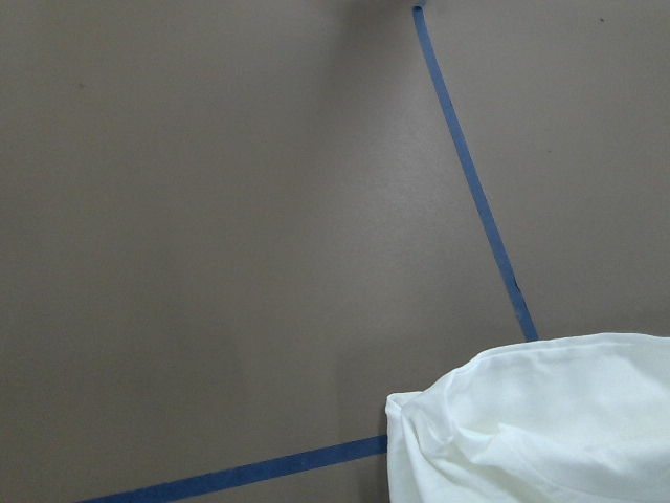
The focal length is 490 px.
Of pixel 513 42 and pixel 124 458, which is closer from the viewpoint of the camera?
pixel 124 458

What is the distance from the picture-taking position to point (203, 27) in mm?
395

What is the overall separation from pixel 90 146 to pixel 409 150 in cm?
23.2

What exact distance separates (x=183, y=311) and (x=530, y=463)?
229 mm

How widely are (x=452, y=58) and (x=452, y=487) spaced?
0.33m

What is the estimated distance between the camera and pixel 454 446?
28.0 centimetres

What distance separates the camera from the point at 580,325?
339 mm

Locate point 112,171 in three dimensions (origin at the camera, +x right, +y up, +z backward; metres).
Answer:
(-0.155, 0.058, -0.338)

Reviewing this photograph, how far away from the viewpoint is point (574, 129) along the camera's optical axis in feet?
1.33

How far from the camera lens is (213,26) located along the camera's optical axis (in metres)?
0.40

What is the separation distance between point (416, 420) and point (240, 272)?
0.472ft

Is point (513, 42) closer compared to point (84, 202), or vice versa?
point (84, 202)

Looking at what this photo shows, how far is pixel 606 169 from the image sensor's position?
0.39 metres

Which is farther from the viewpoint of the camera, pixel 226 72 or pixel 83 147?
pixel 226 72

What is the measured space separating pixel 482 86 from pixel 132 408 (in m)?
0.36

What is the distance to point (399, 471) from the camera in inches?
10.91

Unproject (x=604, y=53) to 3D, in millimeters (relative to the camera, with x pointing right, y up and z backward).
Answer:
(246, 183, -444)

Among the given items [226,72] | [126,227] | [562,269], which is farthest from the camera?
[226,72]

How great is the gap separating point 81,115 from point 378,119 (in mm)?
220

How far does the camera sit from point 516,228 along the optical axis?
14.26 inches

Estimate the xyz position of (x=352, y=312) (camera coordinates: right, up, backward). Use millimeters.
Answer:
(11, -39, -321)

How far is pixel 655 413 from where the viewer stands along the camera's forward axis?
1.036 feet

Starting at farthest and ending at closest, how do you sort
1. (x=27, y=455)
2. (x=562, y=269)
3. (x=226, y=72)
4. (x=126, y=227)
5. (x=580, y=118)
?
(x=580, y=118) > (x=226, y=72) > (x=562, y=269) > (x=126, y=227) > (x=27, y=455)
